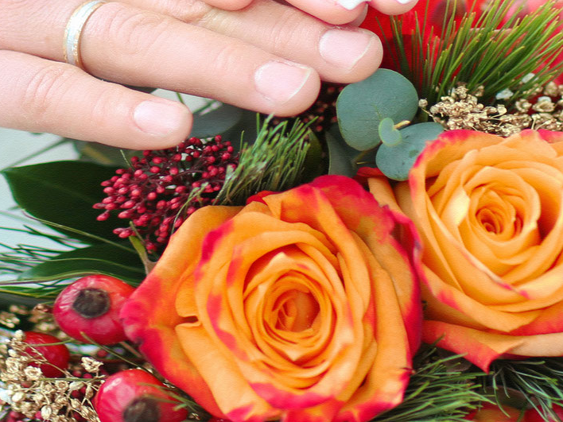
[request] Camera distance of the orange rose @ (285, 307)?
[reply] Approx. 36.3 centimetres.
